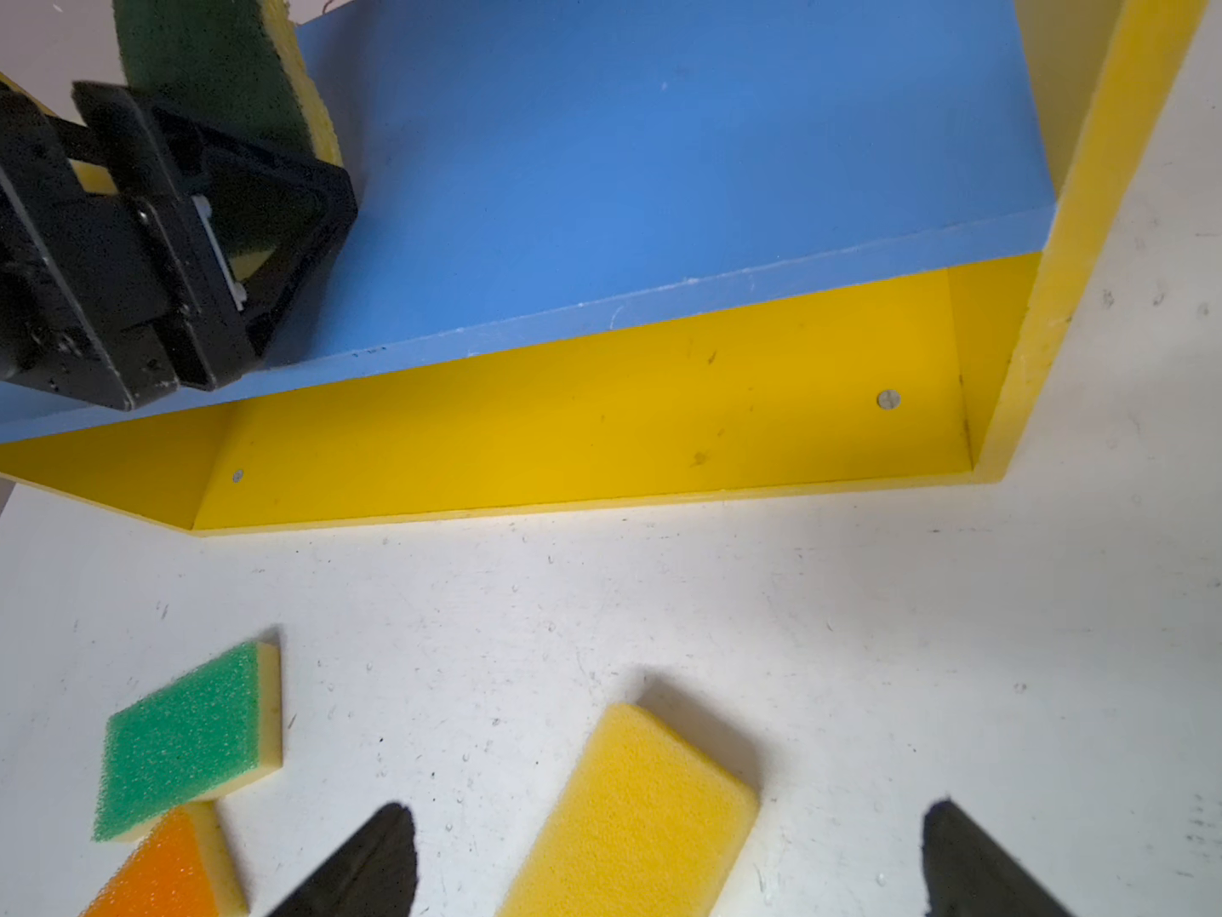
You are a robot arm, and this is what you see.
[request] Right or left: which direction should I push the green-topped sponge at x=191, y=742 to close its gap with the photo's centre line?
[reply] Right
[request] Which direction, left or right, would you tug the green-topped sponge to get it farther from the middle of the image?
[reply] Left
